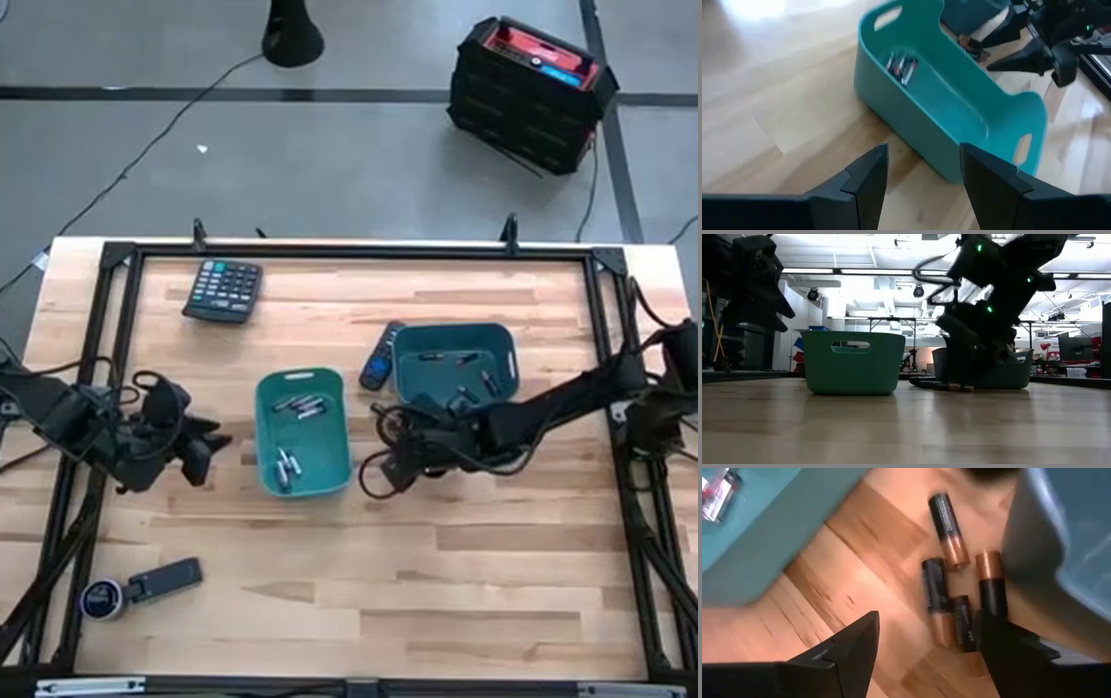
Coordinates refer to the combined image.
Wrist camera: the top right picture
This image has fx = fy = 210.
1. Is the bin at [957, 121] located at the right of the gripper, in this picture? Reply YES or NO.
YES
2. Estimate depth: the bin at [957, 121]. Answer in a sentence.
It's 0.280 m away.
